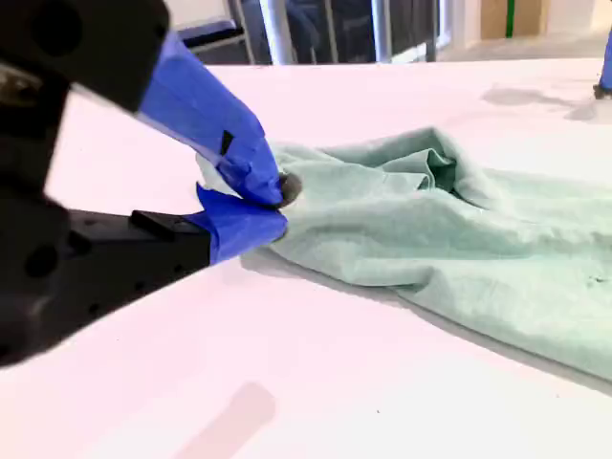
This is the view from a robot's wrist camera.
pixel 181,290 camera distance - 0.209 metres
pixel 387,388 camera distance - 0.141 metres
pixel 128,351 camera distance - 0.172 metres
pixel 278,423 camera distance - 0.134 metres
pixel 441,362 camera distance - 0.148 metres
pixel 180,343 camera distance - 0.173 metres
